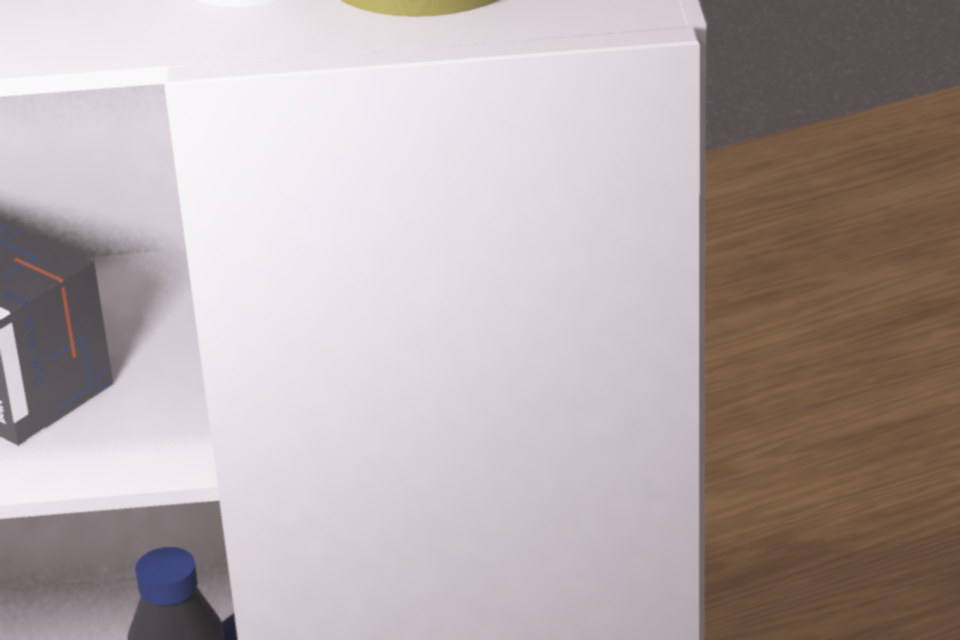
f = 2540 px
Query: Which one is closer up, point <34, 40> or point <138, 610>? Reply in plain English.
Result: Point <34, 40> is nearer the lens.
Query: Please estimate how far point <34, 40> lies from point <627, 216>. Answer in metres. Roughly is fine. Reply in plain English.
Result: roughly 0.3 m
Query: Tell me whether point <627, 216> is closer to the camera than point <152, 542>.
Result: Yep.
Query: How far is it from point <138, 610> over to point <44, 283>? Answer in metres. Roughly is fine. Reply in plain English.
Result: About 0.2 m, straight-line.
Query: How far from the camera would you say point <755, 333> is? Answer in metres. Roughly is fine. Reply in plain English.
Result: About 2.1 m from the camera.
